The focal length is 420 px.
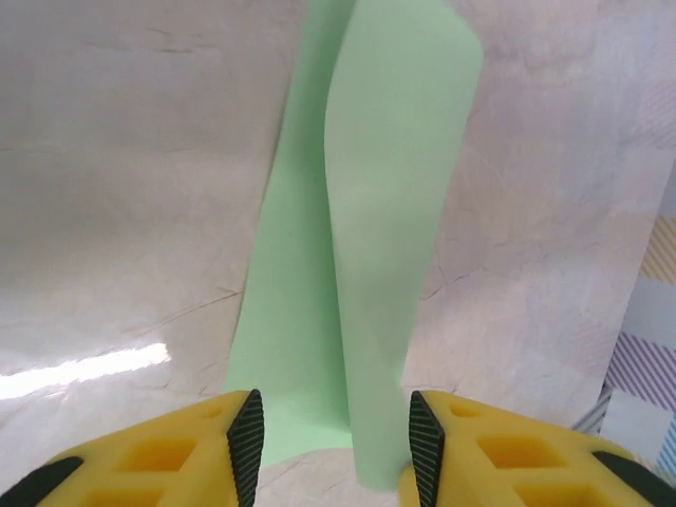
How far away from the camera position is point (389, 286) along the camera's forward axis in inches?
8.15

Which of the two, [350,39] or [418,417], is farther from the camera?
[350,39]

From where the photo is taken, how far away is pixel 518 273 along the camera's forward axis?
0.981 feet

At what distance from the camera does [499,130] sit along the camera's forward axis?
0.233 meters

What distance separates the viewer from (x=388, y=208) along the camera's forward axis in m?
0.191

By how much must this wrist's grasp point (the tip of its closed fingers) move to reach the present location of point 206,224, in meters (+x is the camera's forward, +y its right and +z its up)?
(0.044, -0.042, 0.045)

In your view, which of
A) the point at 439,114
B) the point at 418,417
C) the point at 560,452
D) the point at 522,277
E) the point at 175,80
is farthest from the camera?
the point at 522,277

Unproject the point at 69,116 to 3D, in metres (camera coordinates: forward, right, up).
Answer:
(0.104, -0.067, 0.035)

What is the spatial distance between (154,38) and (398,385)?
0.203 metres

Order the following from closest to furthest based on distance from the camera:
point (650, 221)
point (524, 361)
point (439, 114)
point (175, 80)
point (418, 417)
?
point (418, 417), point (175, 80), point (439, 114), point (524, 361), point (650, 221)

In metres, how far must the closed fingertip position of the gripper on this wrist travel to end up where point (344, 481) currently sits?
0.165

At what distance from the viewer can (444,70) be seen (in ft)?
0.622

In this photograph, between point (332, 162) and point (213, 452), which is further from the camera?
point (332, 162)

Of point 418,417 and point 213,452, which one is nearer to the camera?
point 213,452

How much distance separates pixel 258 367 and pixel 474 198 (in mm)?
152

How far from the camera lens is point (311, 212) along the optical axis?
0.163 m

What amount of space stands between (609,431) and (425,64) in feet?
2.243

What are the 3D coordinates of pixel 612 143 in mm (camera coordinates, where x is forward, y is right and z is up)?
(350, 239, 95)

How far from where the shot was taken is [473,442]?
6.7 cm

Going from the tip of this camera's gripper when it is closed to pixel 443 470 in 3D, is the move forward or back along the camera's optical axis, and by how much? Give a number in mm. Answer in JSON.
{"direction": "back", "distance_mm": 24}

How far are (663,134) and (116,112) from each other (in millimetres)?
536

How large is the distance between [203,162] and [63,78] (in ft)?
0.135

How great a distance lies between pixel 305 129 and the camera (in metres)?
0.151

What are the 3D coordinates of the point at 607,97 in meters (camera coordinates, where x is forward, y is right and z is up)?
(0.317, 0.213, 0.122)

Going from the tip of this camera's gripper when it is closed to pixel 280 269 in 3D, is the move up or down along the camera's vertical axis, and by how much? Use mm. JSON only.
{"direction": "up", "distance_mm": 29}

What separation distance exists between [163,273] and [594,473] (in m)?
0.119

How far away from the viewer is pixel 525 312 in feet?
1.075
